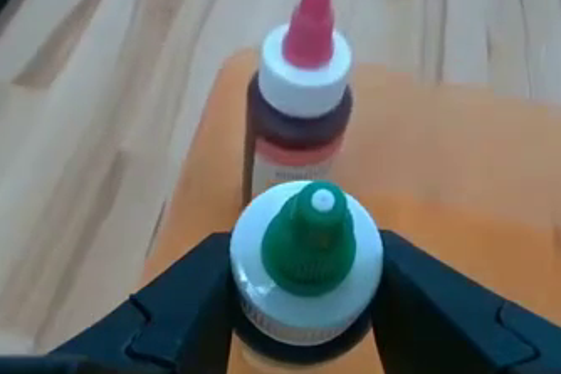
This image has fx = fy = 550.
Input: how far is the bottle seen at (298, 84) in front of gripper along the direction its pointing
(a) 0.031 m
(b) 0.119 m
(c) 0.061 m
Output: c
Input: Verify: TCP axis passes within 0.04 m of the bottle seen at (298, 84).
(a) Yes
(b) No
Output: a
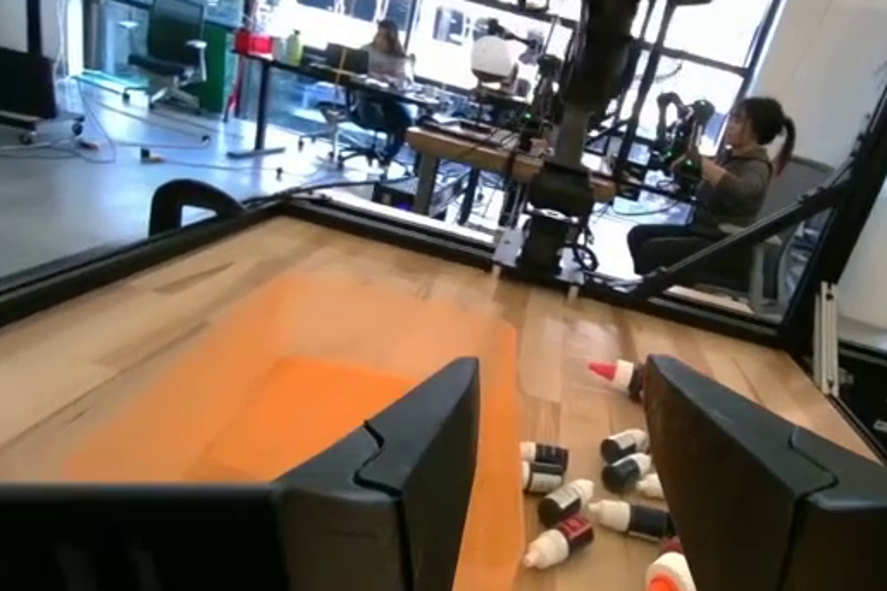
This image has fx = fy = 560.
Input: how far is the bottle seen at (564, 503) in front of gripper along the direction its pointing
(a) 1.199 m
(b) 0.335 m
(c) 0.634 m
(d) 0.177 m
Output: d
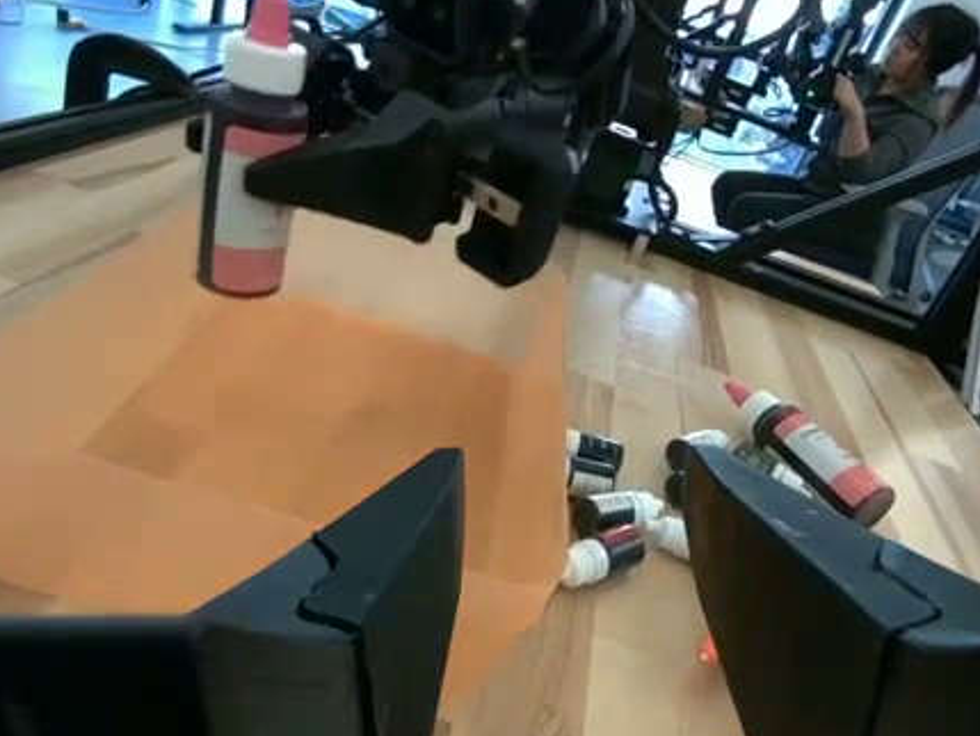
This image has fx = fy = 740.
Input: how far is the bottle seen at (256, 122) in front of gripper along the direction its pointing
(a) 0.292 m
(b) 0.175 m
Output: b
